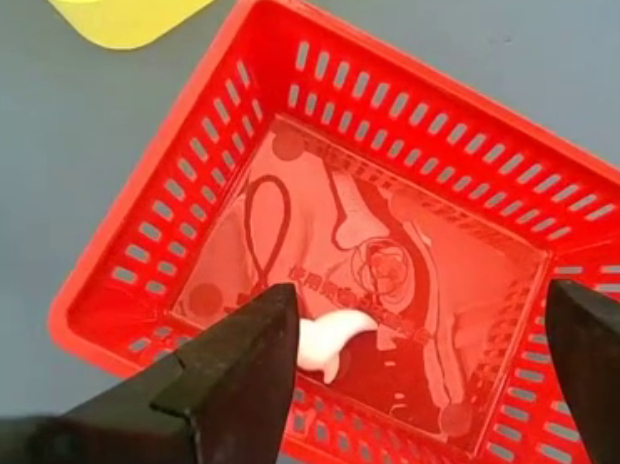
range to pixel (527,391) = 185 mm.
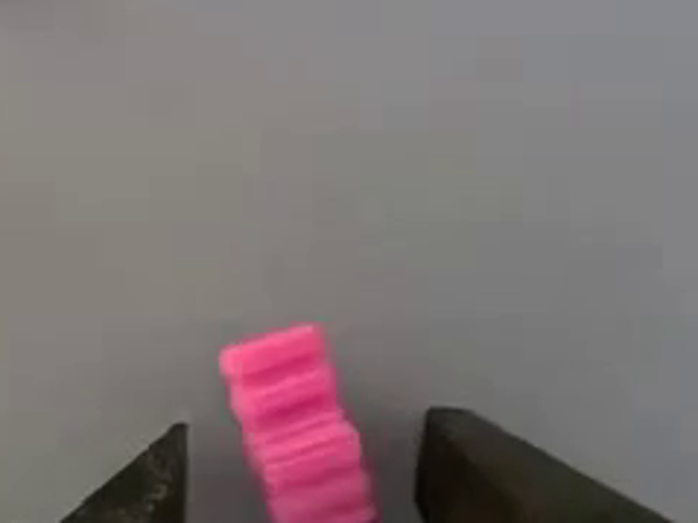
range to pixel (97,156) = 115 mm.
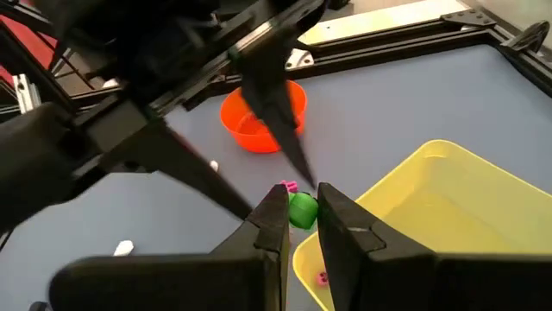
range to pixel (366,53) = 454 mm.
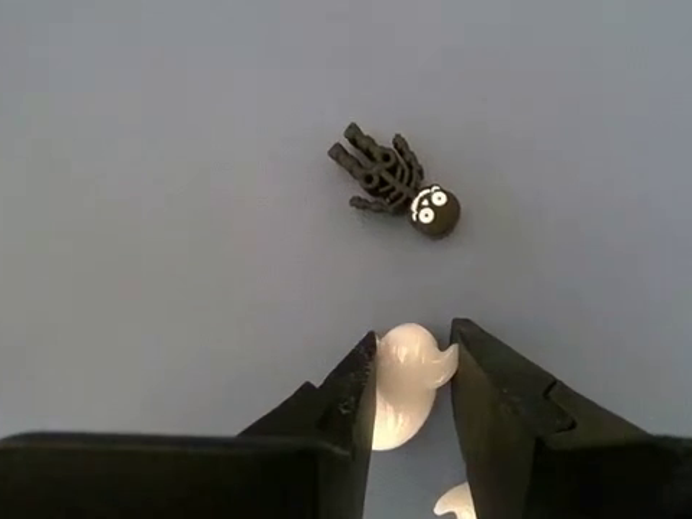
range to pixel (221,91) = 126 mm.
